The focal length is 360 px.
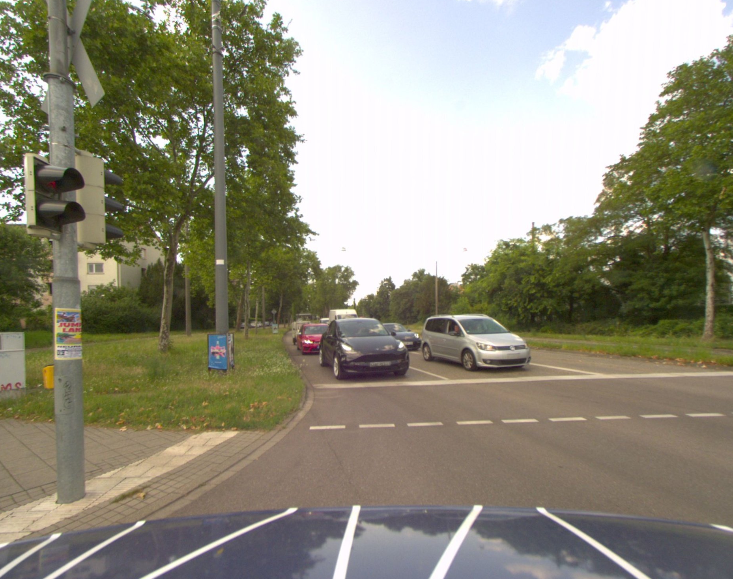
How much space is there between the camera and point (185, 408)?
6.09 meters

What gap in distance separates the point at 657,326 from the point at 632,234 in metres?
6.76

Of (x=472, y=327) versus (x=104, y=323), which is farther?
(x=104, y=323)

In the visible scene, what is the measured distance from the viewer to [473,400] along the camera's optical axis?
279 inches

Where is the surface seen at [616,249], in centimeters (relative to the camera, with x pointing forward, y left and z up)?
(2506, -1683, 256)

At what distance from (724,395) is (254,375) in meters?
10.4

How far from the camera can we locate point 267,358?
43.2 ft

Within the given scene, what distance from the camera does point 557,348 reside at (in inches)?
587

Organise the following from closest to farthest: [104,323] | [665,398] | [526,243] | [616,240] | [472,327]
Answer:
[665,398] < [472,327] < [616,240] < [526,243] < [104,323]

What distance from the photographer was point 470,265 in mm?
74958

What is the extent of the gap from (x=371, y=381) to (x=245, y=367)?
185 inches

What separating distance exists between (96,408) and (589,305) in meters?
32.9

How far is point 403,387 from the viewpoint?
8472 millimetres

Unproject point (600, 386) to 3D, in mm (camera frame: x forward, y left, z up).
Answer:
(8090, -5290, -2217)

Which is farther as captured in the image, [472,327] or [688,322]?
[688,322]

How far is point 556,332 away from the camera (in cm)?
3040

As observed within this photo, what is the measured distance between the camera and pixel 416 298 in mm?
68938

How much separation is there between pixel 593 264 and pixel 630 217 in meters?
5.22

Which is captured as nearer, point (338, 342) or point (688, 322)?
point (338, 342)

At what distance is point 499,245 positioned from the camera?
34404 mm

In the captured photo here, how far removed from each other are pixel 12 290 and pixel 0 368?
20.5 metres

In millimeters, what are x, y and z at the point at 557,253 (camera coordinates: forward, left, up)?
(29543, -15235, 2742)

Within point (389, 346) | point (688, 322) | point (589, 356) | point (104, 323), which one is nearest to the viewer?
point (389, 346)
